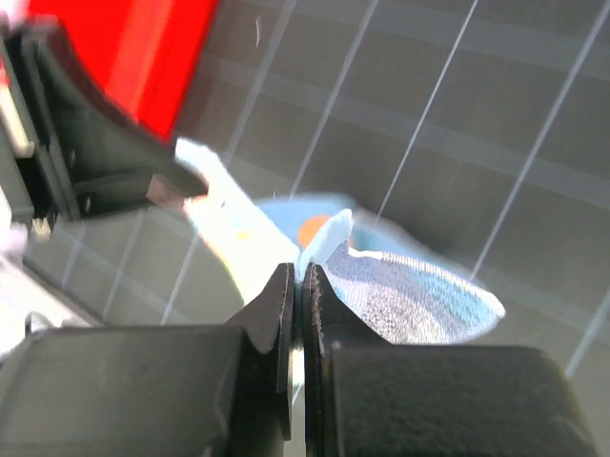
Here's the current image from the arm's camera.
The depth gap between the surface at [331, 340] and the farther surface at [363, 122] is 31.7 centimetres.
The depth gap between the surface at [27, 217] and the farther surface at [457, 194] is 16.8 centimetres.
The depth gap between the surface at [431, 35] and the farther surface at [266, 116] is 7.2 centimetres.
